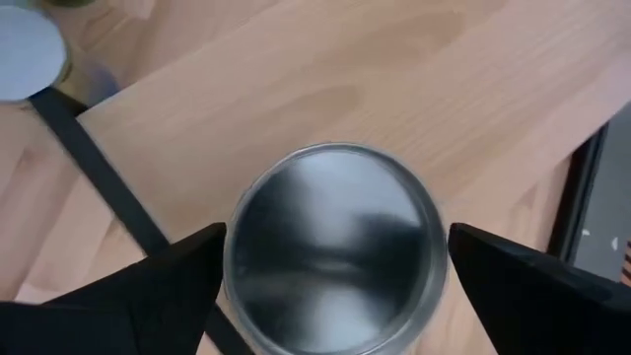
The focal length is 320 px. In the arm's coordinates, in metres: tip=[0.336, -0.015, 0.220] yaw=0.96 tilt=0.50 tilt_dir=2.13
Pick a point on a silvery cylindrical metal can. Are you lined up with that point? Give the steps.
Silvery cylindrical metal can: at (42, 63)
Spot straight below the gripper: (344, 234)
Gap right in the picture ≈ -0.166 m
Gap up in the picture ≈ 0.103 m
Picture right, in the arm's axes = (cos(yaw), sin(yaw)) = (cos(0.96), sin(0.96)) = (0.574, 0.819)
Picture up, in the arm's axes = (-sin(yaw), cos(yaw)) = (-0.819, 0.574)
Move = gap right × picture right + gap up × picture up = -0.166 × (0.574, 0.819) + 0.103 × (-0.819, 0.574) = (-0.180, -0.077) m
New position = tip + move = (0.336, -0.015) + (-0.180, -0.077) = (0.156, -0.092) m
Distance to move = √((-0.180)² + (-0.077)²) = 0.196 m
Lined up (within 0.02 m)? 0.196 ≥ 0.02, so no
